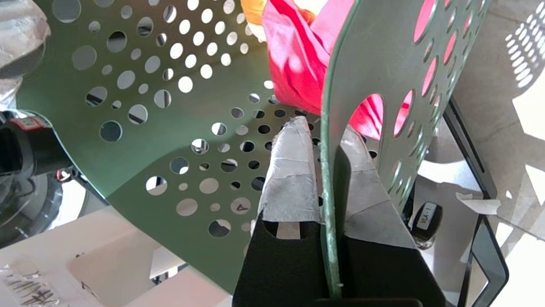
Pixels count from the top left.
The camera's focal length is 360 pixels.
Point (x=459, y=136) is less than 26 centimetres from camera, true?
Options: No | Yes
No
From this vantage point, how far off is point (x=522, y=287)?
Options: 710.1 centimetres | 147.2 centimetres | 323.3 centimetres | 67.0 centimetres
67.0 centimetres
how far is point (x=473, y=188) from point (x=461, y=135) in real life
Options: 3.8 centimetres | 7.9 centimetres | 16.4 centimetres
7.9 centimetres
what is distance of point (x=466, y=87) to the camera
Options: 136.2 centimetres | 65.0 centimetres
65.0 centimetres
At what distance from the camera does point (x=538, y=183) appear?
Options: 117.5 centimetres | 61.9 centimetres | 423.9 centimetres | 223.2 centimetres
61.9 centimetres
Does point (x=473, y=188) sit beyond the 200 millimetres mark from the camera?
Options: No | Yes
Yes
